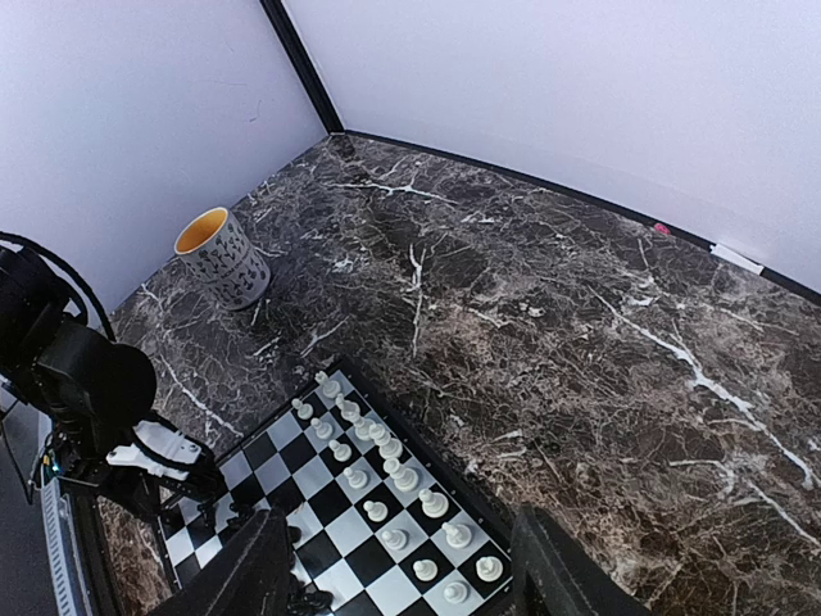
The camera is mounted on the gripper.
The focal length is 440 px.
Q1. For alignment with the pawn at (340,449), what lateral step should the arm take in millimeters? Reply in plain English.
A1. 51 millimeters to the left to line up with the pawn at (340,449).

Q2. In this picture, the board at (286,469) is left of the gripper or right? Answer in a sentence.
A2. That's left.

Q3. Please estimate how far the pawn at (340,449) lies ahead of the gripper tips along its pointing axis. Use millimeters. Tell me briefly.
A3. 214 millimeters forward.

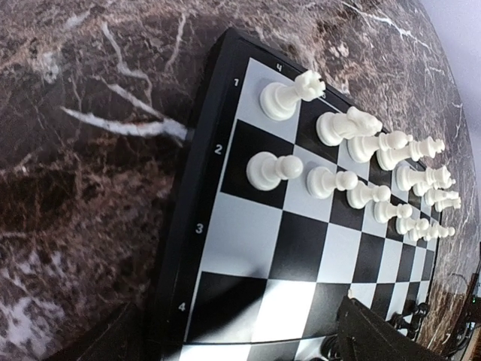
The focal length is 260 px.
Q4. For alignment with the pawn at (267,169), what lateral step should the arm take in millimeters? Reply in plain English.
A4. 12 millimeters to the right to line up with the pawn at (267,169).

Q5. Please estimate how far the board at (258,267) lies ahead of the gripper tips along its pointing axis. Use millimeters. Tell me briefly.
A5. 21 millimeters forward.

